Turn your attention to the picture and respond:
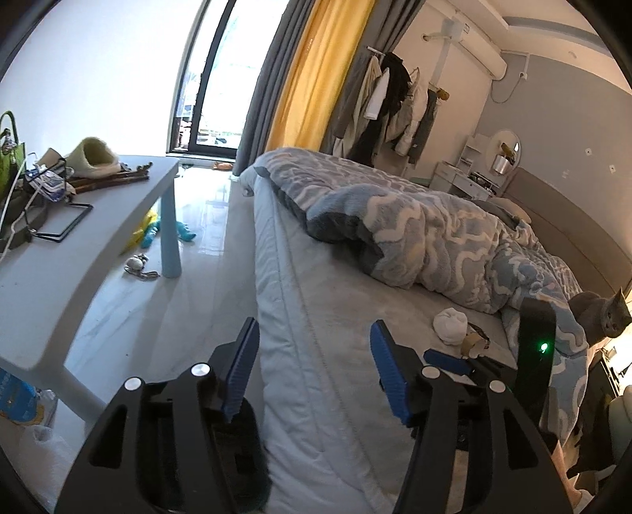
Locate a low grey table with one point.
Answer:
[59, 253]

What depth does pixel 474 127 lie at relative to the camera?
2006 mm

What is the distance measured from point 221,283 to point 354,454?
84.0cm

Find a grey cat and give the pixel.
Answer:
(604, 312)

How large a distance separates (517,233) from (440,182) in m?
1.209

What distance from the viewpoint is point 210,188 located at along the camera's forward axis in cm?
155.7

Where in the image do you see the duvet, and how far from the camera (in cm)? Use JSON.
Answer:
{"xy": [434, 233], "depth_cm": 43.5}

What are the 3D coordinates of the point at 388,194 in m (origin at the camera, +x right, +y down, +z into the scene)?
(0.124, -0.113, 0.381)

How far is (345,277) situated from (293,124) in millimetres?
1672

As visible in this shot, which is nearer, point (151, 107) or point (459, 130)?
point (151, 107)

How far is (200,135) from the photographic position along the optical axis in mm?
1876

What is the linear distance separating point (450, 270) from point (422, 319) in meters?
0.121

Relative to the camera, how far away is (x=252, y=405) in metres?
0.576

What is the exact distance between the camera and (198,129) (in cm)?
182.7

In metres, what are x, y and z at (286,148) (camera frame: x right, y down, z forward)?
(-0.116, -0.487, 0.953)

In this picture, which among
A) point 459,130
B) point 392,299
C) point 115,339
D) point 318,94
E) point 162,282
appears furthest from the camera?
point 459,130

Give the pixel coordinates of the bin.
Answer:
[241, 454]

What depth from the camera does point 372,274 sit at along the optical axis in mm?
435

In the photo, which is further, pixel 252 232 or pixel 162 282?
pixel 252 232

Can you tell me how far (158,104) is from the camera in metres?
1.262

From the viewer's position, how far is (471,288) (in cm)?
44.7
